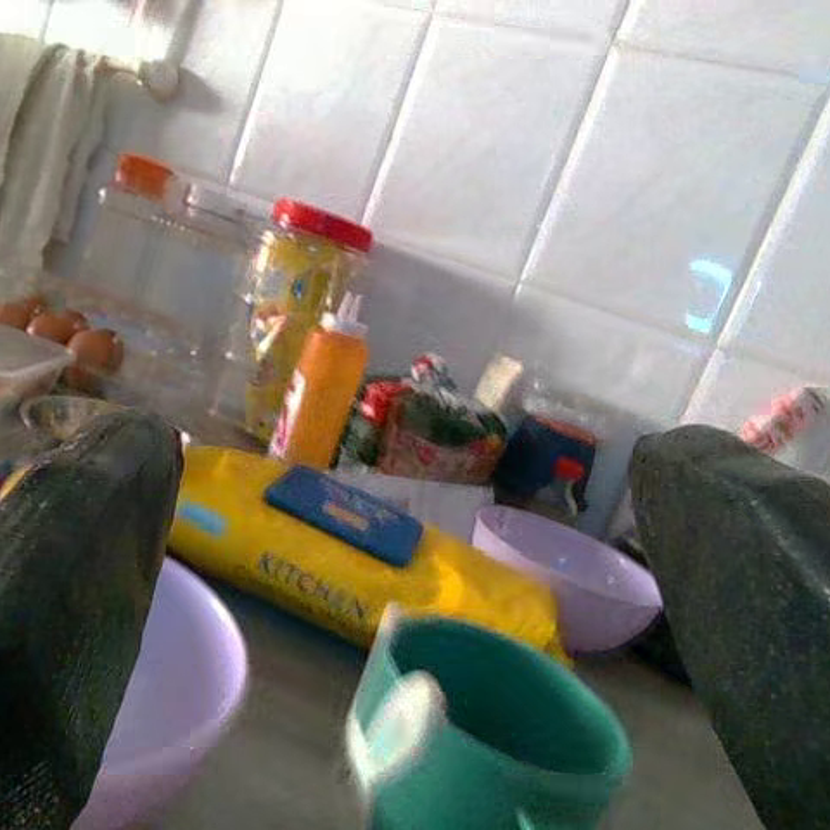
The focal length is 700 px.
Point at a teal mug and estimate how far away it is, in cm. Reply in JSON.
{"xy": [429, 742], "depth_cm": 20.7}
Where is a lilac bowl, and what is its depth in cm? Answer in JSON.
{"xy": [602, 614], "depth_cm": 43.8}
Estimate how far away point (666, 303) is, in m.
0.636
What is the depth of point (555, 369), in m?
0.663
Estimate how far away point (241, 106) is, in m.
0.819
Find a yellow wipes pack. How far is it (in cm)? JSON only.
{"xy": [230, 535], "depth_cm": 37.4}
